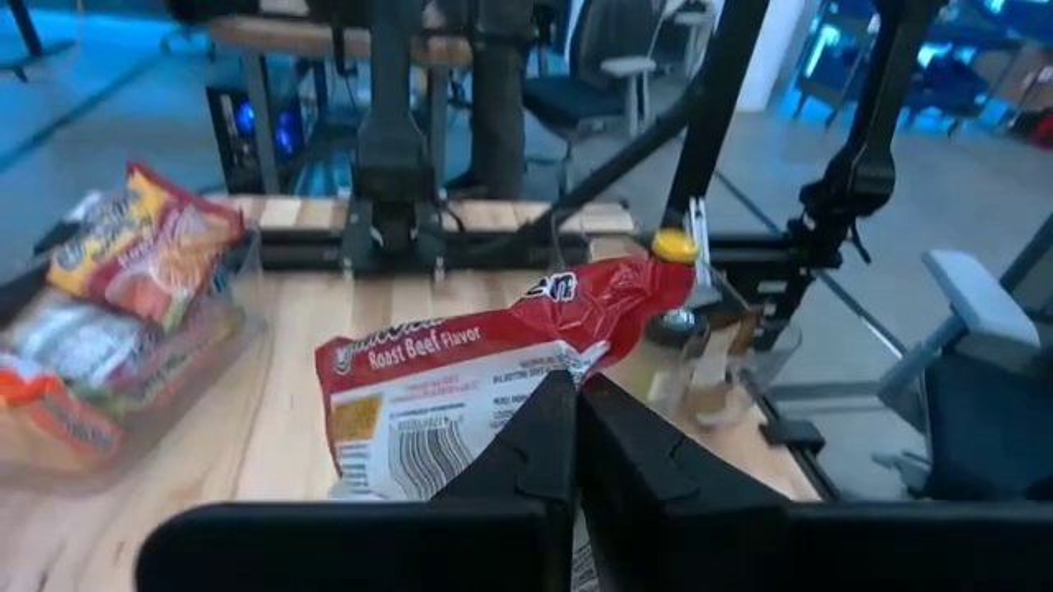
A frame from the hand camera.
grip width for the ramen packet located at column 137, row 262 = 4.2 inches.
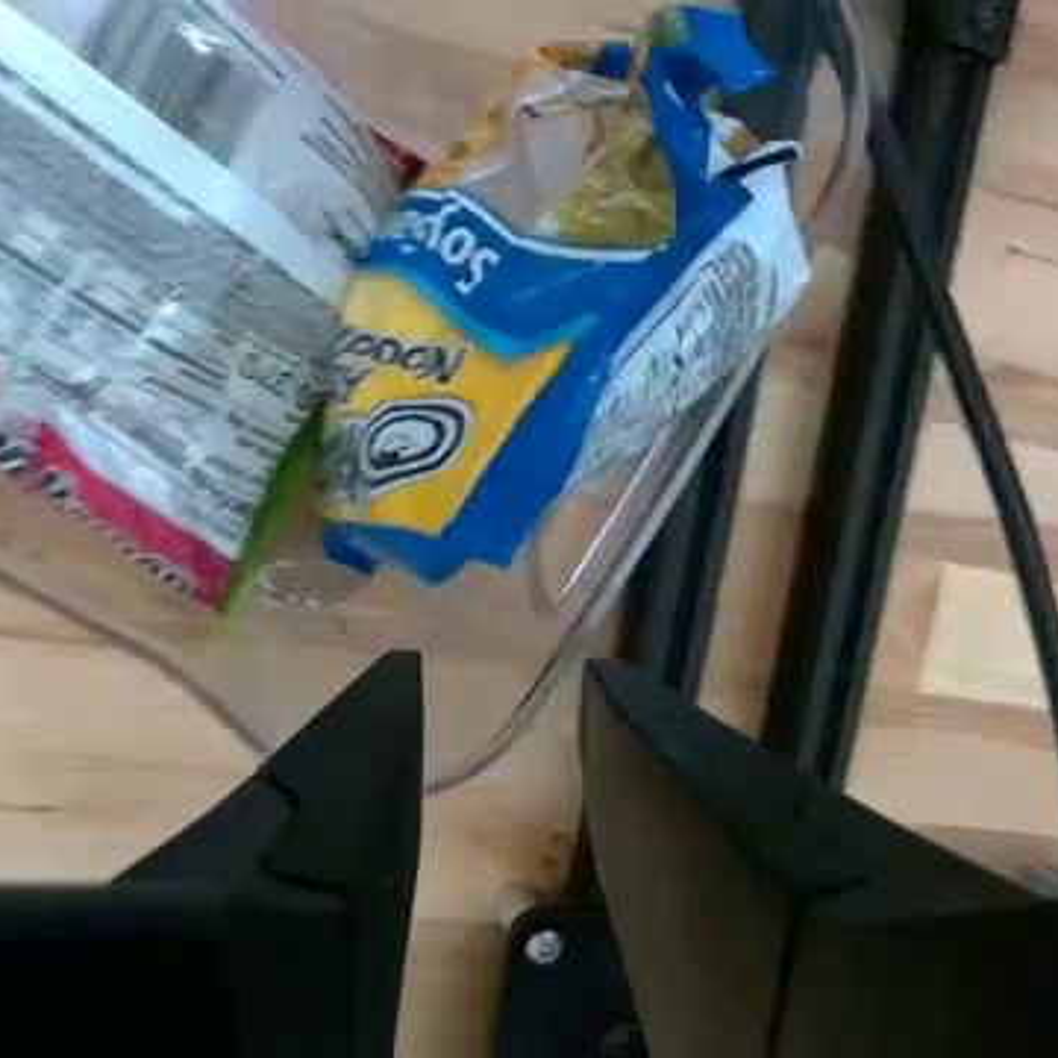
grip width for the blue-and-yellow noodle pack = 2.5 inches.
